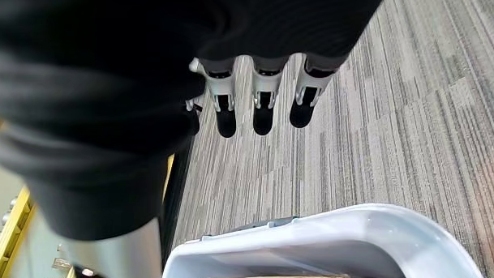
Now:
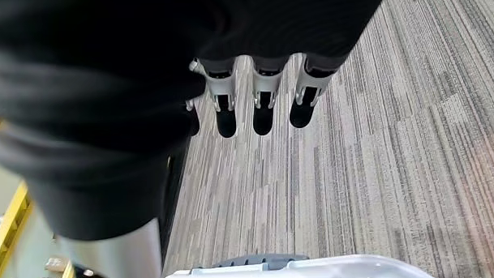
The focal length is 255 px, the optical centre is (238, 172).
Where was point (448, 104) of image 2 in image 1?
[455, 88]
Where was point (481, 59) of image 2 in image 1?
[490, 42]
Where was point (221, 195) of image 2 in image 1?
[227, 181]
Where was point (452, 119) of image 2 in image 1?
[459, 103]
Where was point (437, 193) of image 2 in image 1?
[441, 175]
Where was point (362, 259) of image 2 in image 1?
[361, 204]
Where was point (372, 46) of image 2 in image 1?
[381, 31]
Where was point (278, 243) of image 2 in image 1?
hidden
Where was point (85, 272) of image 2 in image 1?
on the gripper
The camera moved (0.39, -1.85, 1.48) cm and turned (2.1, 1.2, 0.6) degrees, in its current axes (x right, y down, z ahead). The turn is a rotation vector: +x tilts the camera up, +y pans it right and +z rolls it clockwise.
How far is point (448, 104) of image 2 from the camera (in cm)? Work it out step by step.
Match in image 1: (455, 88)
Lens distortion: small
Corrected for the turn = (455, 88) rotated by (-2.1, -1.2, -0.6) degrees = (443, 97)
Parallax in y = 97 - 104 = -7 px, too small to triangulate
Depth: about 52.2 cm
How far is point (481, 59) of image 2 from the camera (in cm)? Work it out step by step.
Match in image 1: (490, 42)
Lens distortion: small
Corrected for the turn = (490, 42) rotated by (-2.1, -1.2, -0.6) degrees = (474, 53)
Parallax in x = 474 - 481 = -7 px, too small to triangulate
Depth: about 49.6 cm
